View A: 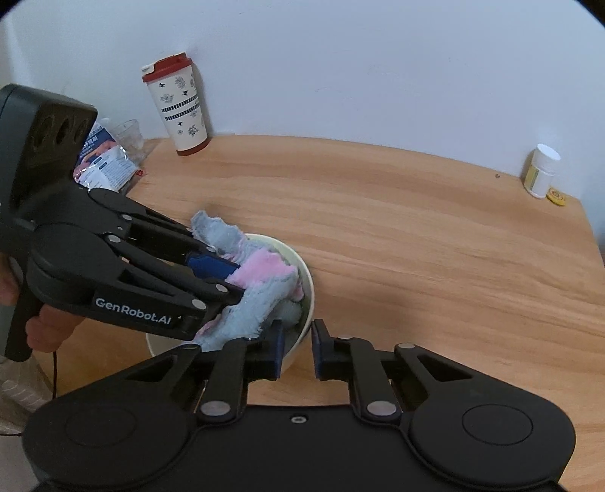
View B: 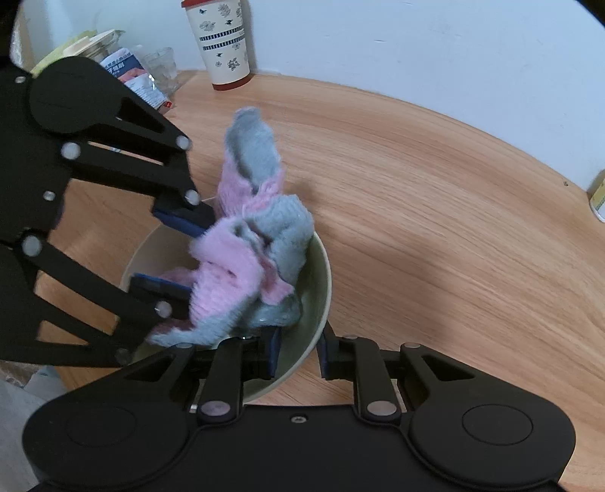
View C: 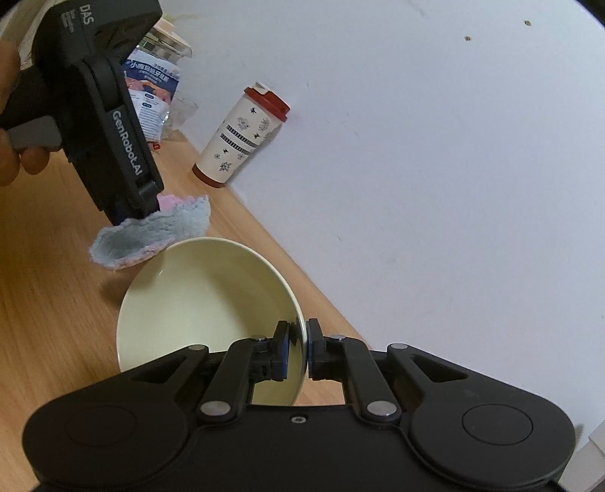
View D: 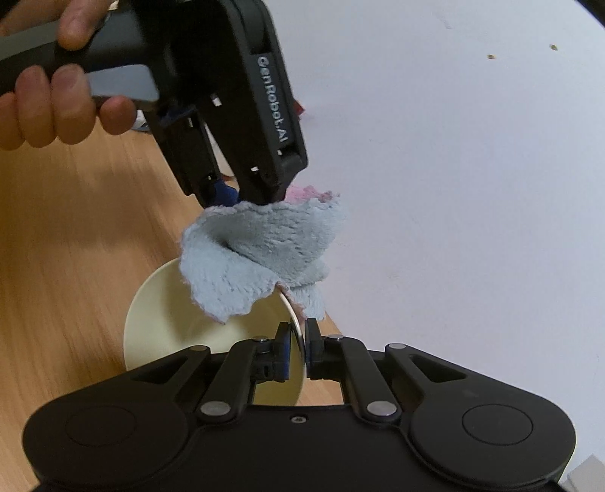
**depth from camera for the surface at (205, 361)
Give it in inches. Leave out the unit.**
3.3

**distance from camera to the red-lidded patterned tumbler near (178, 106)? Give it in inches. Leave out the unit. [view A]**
15.2

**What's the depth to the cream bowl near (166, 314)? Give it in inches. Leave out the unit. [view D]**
6.0

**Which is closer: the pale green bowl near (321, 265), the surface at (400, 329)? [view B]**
pale green bowl near (321, 265)

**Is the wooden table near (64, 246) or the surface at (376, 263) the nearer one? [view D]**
wooden table near (64, 246)

